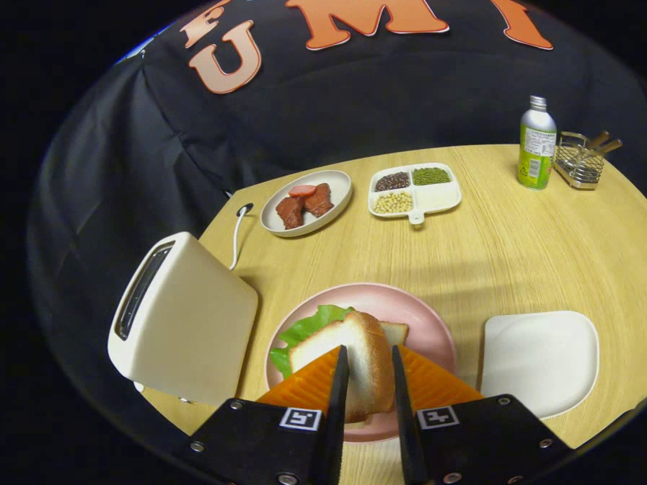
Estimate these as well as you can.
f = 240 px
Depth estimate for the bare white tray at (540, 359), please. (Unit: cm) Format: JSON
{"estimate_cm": 12.1}
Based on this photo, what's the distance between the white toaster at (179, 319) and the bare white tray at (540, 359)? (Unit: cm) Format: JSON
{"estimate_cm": 35.8}
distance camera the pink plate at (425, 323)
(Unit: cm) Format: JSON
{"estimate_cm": 20.5}
